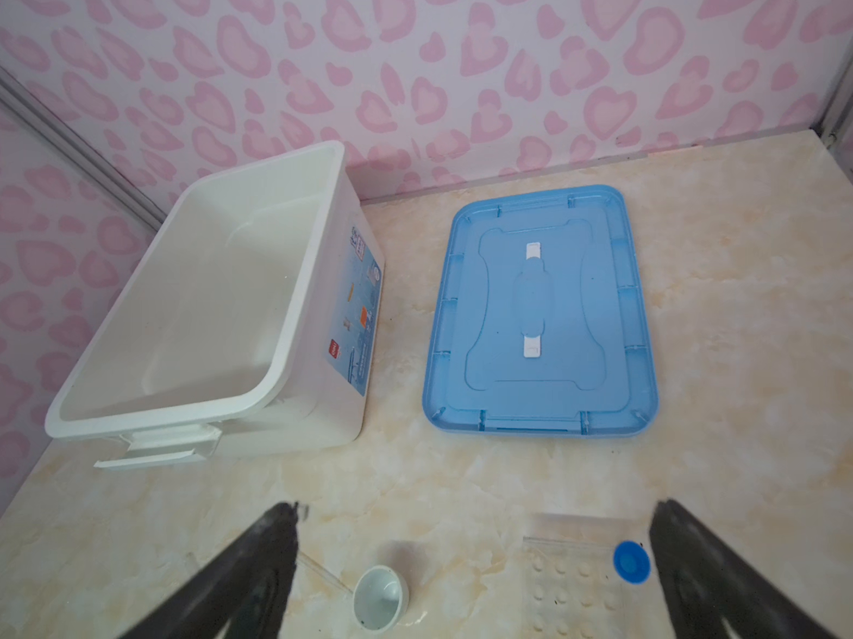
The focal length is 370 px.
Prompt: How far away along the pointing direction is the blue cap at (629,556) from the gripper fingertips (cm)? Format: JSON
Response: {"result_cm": 4.5}

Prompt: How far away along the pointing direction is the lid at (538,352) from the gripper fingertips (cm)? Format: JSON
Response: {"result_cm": 29.0}

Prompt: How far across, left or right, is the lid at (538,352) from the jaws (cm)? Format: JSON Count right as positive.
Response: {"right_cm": 7.9}

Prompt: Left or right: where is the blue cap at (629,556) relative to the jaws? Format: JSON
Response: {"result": "right"}

